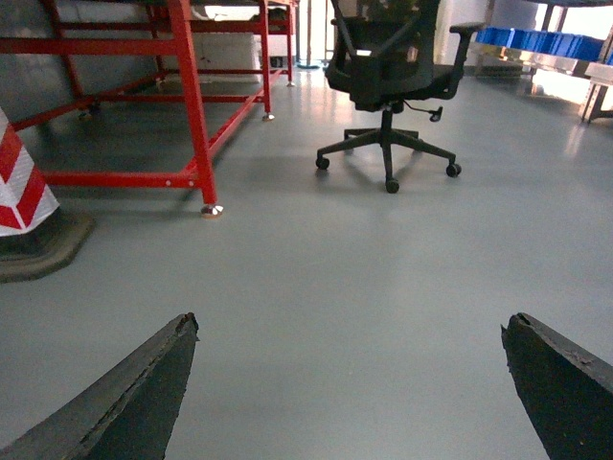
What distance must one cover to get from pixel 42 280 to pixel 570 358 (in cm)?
127.7

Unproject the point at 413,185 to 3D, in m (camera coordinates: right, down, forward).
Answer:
(0.432, -0.234, 1.661)

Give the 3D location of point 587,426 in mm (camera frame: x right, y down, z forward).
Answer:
(52, 36, 73)

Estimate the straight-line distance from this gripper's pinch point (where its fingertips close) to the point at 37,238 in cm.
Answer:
129.9

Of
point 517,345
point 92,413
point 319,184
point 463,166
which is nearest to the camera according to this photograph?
point 92,413

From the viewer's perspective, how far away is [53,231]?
1.19m

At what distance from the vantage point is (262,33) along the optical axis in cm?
232.3

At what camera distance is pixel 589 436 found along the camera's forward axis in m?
0.07

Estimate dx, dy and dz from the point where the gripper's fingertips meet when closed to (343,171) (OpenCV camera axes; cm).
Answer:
(13.1, -34.2, 169.1)

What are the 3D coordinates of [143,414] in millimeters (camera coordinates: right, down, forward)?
(-34, 35, 77)

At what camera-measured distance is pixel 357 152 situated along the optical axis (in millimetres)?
2017

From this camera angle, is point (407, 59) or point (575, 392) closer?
point (575, 392)

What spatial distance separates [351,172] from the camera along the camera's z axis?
5.843ft

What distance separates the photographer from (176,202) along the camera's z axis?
58.77 inches

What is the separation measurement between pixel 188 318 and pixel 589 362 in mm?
91

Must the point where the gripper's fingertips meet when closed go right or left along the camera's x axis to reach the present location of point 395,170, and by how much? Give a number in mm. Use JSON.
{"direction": "right", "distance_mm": 376}

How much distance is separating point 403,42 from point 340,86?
12.40 inches

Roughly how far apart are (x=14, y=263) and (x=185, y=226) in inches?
19.12

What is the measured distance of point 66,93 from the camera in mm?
2482

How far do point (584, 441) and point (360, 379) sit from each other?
2.510 ft

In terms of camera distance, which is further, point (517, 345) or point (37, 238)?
point (37, 238)

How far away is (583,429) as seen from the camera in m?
0.07

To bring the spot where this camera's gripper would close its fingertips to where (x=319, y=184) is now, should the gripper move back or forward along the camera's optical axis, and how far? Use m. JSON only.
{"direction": "forward", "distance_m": 1.552}

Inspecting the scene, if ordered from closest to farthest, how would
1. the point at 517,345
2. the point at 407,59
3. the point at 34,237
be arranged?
the point at 517,345 < the point at 34,237 < the point at 407,59

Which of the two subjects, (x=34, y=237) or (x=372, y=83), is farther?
(x=372, y=83)

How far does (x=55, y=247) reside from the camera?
1.15 metres

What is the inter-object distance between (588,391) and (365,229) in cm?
125.5
